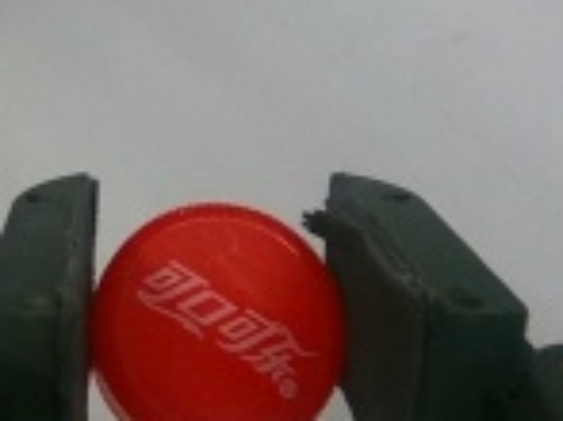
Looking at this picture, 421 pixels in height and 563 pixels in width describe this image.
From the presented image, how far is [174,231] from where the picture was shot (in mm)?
86

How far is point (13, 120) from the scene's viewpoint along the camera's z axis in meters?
0.196

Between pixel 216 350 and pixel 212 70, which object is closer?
pixel 216 350

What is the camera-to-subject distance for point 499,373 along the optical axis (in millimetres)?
78

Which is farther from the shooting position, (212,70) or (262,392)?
(212,70)

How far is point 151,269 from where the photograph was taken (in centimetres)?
8.4

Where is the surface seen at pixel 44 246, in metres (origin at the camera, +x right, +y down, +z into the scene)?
(-0.024, 0.004, 0.081)

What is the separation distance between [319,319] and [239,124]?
113 millimetres

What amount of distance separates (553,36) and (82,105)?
0.373 ft

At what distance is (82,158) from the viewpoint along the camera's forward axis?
193 mm

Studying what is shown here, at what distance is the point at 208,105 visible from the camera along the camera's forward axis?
200 mm

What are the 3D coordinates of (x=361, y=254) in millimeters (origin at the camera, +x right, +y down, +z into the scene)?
(8, 5, 89)

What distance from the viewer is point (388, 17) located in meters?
0.211

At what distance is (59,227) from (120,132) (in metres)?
0.113

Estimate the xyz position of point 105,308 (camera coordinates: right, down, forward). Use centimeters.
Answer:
(-1.8, 1.0, 8.4)

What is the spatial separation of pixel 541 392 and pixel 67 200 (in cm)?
5.1

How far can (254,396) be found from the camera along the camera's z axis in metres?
0.084

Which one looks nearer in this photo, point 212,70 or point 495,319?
point 495,319

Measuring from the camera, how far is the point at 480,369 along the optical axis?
7.7 cm

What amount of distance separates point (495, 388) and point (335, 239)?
25mm

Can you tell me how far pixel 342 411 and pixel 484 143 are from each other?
70 millimetres
